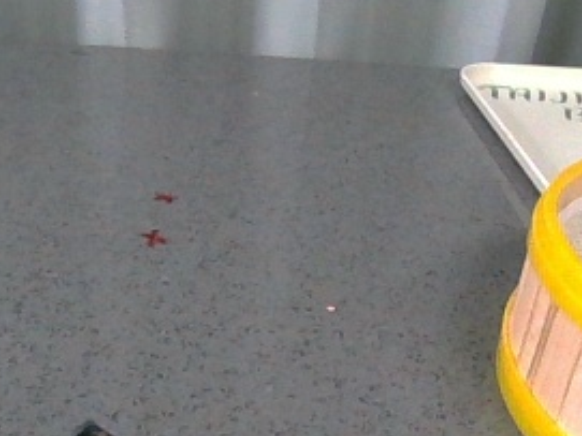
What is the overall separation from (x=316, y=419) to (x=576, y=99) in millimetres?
473

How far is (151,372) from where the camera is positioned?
317 mm

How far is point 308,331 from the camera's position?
0.356m

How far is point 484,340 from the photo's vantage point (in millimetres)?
362

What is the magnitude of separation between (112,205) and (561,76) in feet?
1.387

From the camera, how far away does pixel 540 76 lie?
2.368ft

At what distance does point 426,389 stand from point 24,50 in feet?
1.708

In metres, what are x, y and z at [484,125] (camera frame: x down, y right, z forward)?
(-0.063, 0.134, 0.631)

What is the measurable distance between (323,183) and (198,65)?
257mm

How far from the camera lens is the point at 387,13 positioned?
2.439ft

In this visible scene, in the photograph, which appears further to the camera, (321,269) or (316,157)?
(316,157)

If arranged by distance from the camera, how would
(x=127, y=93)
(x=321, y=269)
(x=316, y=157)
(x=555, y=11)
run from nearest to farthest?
(x=321, y=269)
(x=316, y=157)
(x=127, y=93)
(x=555, y=11)

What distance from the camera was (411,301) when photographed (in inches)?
15.24

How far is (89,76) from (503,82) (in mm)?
328

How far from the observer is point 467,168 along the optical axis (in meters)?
0.548

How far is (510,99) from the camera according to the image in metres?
0.683

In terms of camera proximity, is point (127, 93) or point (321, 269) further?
point (127, 93)

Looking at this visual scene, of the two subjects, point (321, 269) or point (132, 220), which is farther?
point (132, 220)

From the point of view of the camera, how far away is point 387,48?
0.756m

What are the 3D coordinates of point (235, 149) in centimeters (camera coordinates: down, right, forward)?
(-4.2, -3.6, 54.3)

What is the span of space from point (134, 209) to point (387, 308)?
0.150m

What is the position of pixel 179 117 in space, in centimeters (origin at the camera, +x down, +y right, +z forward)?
(-6.8, -7.7, 59.2)

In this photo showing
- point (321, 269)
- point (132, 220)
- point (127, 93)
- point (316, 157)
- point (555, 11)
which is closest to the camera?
point (321, 269)
